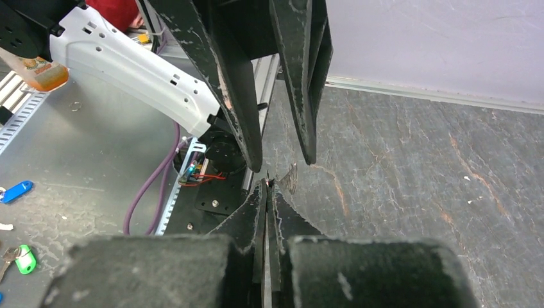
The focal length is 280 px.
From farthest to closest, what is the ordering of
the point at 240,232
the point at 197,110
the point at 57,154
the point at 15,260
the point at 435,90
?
the point at 435,90 > the point at 57,154 > the point at 15,260 > the point at 197,110 > the point at 240,232

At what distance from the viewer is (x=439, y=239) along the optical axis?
0.438 m

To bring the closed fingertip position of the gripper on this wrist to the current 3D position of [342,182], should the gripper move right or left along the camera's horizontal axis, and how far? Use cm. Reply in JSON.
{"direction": "right", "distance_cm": 12.8}

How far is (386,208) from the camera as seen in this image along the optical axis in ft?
1.523

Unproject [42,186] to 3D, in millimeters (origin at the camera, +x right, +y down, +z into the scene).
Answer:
(-393, 54, 473)

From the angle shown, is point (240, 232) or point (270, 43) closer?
point (240, 232)

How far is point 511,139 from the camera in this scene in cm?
54.1

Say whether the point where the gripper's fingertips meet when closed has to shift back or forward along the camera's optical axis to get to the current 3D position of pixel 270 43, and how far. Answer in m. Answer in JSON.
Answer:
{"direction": "forward", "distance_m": 0.022}

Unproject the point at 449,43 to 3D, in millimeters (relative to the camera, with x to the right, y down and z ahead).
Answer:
(367, -228, 564)

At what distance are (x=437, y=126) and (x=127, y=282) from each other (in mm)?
635

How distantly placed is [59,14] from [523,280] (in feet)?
2.286

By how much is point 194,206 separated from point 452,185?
1.475ft

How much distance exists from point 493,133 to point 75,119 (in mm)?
834

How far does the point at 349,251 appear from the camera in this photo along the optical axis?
3.2 cm

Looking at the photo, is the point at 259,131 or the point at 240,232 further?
the point at 259,131

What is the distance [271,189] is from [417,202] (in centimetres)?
43.0

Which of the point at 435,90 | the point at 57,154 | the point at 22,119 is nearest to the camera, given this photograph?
the point at 57,154

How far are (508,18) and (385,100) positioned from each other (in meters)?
0.247

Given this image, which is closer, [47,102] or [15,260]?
[15,260]

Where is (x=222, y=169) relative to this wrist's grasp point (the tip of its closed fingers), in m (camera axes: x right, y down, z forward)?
(-0.079, 0.007, 0.315)

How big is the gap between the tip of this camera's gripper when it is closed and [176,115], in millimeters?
256

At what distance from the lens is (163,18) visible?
0.405ft

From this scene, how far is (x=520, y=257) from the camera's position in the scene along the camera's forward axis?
425 mm

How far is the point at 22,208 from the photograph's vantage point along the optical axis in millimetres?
451

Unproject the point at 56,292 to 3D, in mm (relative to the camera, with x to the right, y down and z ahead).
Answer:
(-23, 15, 30)

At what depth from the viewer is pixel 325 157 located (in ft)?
1.689

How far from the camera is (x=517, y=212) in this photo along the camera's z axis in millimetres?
463
